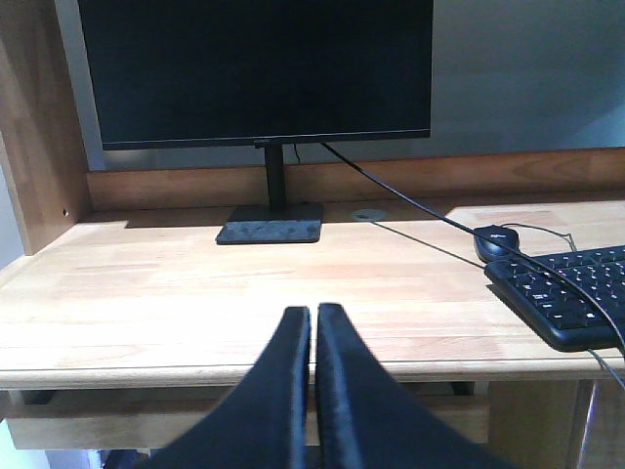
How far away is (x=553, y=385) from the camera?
0.552 m

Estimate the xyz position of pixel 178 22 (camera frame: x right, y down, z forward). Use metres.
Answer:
(-0.204, -0.293, 0.731)

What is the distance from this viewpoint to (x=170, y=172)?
37.97 inches

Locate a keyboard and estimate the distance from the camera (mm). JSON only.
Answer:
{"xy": [566, 294], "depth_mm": 538}

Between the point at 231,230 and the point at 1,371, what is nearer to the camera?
the point at 1,371

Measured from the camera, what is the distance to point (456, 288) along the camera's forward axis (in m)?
0.623

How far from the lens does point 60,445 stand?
544mm

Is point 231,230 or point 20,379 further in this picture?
point 231,230

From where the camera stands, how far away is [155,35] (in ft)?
2.418

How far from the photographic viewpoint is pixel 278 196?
2.985 feet

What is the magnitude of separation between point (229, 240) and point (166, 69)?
284mm

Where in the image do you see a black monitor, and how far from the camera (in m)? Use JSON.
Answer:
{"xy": [256, 68], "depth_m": 0.753}

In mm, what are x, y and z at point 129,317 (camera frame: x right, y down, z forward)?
(-226, 121, 597)

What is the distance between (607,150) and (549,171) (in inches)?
4.44

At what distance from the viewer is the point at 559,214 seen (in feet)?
2.763

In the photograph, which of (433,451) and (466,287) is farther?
(466,287)

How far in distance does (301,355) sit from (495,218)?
2.675 feet

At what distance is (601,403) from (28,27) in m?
0.952

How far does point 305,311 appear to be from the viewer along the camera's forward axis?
0.386 feet
